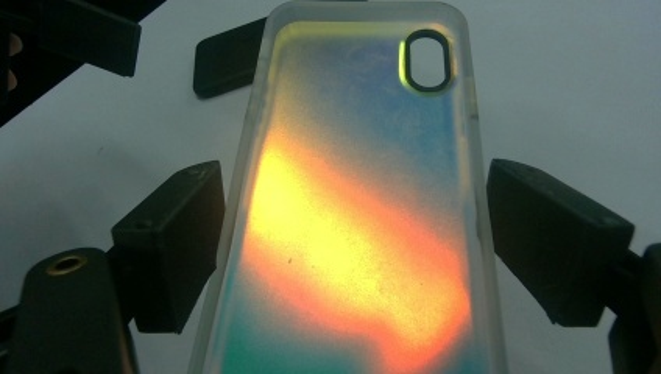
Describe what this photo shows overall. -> A phone case with a frosted, translucent rim and a shimmering back lies on a pale surface, between two black gripper fingers. Its back glows yellow and orange across the middle, with blue and green around it. Other black parts are partly visible behind it and at the upper left.
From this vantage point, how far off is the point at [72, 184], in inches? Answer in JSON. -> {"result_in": 10.8}
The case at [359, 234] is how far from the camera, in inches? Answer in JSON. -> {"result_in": 3.2}
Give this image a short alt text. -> Iridescent phone case between black gripper fingers
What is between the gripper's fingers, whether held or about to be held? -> A phone case
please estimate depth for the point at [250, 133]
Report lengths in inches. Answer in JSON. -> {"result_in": 3.7}
